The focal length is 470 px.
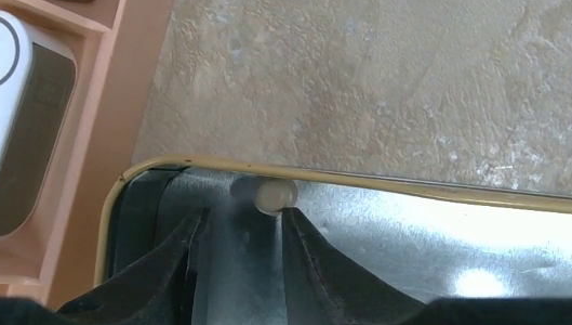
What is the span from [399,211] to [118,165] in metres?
0.102

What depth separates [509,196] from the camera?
16.8 centimetres

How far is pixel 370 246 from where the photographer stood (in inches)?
6.73

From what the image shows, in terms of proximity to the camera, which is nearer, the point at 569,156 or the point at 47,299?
the point at 47,299

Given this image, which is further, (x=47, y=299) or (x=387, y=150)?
(x=387, y=150)

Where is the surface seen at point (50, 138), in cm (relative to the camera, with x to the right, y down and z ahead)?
(-7.5, -0.8, 14.3)

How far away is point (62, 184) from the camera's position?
0.144 meters

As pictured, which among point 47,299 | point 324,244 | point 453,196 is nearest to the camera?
point 324,244

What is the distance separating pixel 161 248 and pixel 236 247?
6.7 centimetres

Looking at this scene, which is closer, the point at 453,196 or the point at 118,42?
the point at 118,42

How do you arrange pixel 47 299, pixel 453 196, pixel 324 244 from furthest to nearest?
pixel 453 196
pixel 47 299
pixel 324 244

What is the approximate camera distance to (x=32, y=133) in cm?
13.5

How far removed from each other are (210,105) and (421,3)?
0.087 m

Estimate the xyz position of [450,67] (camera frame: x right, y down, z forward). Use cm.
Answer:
(6.0, -3.5, 17.8)

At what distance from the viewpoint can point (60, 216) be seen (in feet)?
0.446

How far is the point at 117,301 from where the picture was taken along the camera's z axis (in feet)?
0.243

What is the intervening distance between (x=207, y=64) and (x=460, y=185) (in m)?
0.104

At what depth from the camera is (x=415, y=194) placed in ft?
0.549

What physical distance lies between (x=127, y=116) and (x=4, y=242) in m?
0.057

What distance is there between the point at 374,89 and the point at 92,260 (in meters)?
0.118

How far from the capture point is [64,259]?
13.8cm

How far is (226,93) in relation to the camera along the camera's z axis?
17.8 cm

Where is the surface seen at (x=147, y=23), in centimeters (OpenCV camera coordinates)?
(-4.8, -4.8, 15.9)
